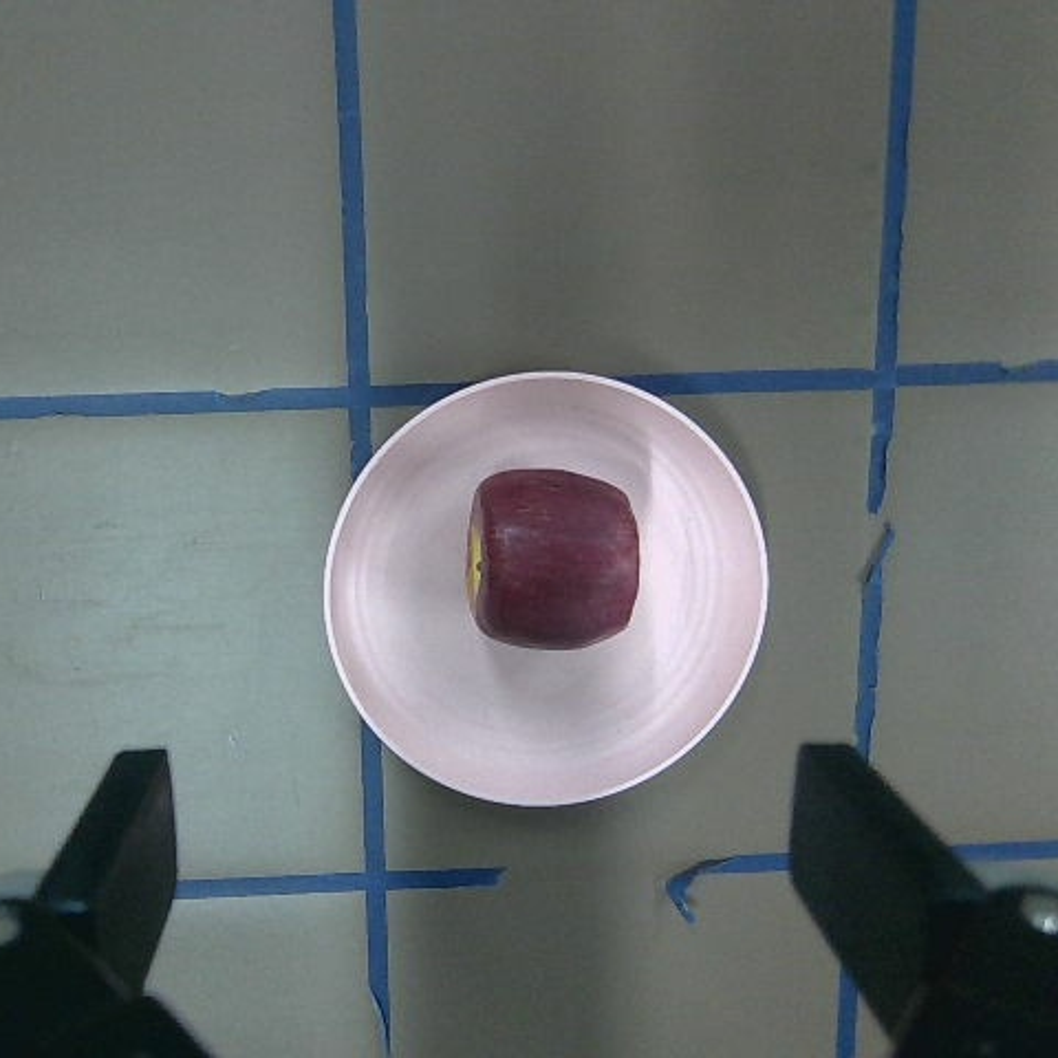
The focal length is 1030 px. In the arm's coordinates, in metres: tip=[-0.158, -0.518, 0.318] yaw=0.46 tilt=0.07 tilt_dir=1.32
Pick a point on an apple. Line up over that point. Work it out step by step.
Apple: pixel (552, 534)
Where the gripper would land: (416, 506)
Offset right in the picture ~ 0.050 m
Offset up in the picture ~ -0.003 m
Picture right, in the arm's axes = (cos(yaw), sin(yaw)) = (cos(0.46), sin(0.46)) = (0.896, 0.444)
Picture up, in the arm's axes = (-sin(yaw), cos(yaw)) = (-0.444, 0.896)
Move = offset right * picture right + offset up * picture up = 0.050 * (0.896, 0.444) + (-0.003) * (-0.444, 0.896) = (0.046, 0.020) m
New position = tip + move = (-0.158, -0.518) + (0.046, 0.020) = (-0.112, -0.498) m
Length of the move = sqrt(0.046**2 + 0.020**2) = 0.050 m
Already lined up (within 0.02 m)? 0.050 >= 0.02, so no
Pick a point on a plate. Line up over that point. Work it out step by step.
Plate: pixel (512, 726)
Where the gripper would land: (416, 506)
Offset right in the picture ~ 0.044 m
Offset up in the picture ~ -0.105 m
Picture right, in the arm's axes = (cos(yaw), sin(yaw)) = (cos(0.46), sin(0.46)) = (0.896, 0.444)
Picture up, in the arm's axes = (-sin(yaw), cos(yaw)) = (-0.444, 0.896)
Move = offset right * picture right + offset up * picture up = 0.044 * (0.896, 0.444) + (-0.105) * (-0.444, 0.896) = (0.086, -0.075) m
New position = tip + move = (-0.158, -0.518) + (0.086, -0.075) = (-0.072, -0.593) m
Length of the move = sqrt(0.086**2 + (-0.075)**2) = 0.114 m
Already lined up (within 0.02 m)? 0.114 >= 0.02, so no
